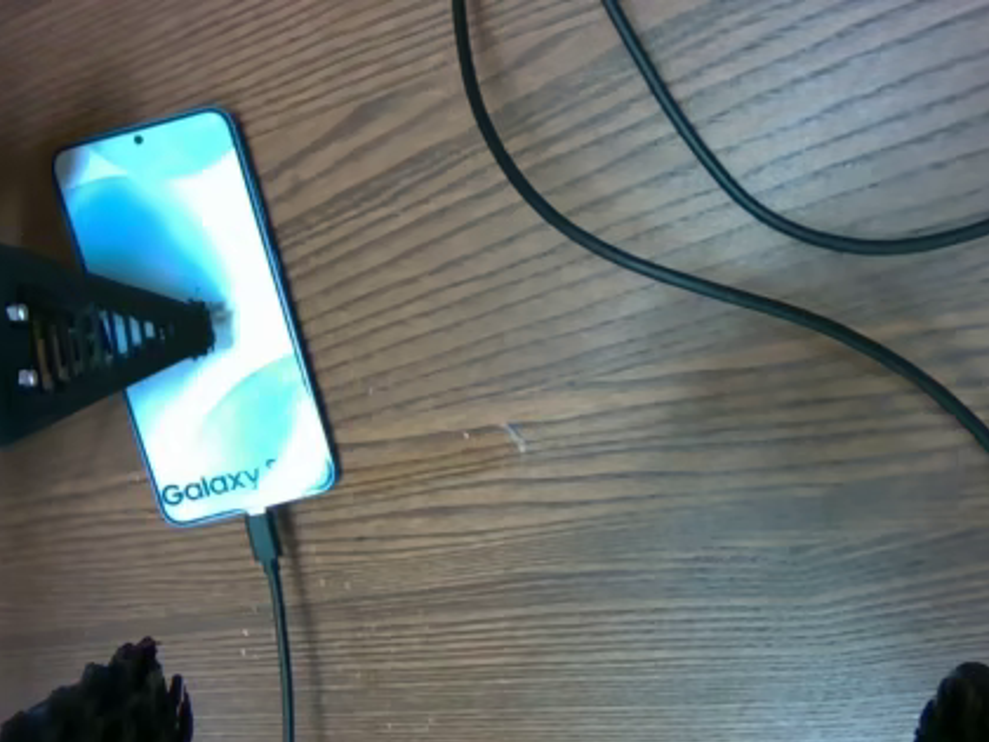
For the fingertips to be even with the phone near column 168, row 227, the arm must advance twenty-four centimetres.
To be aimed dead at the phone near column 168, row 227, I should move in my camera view up.
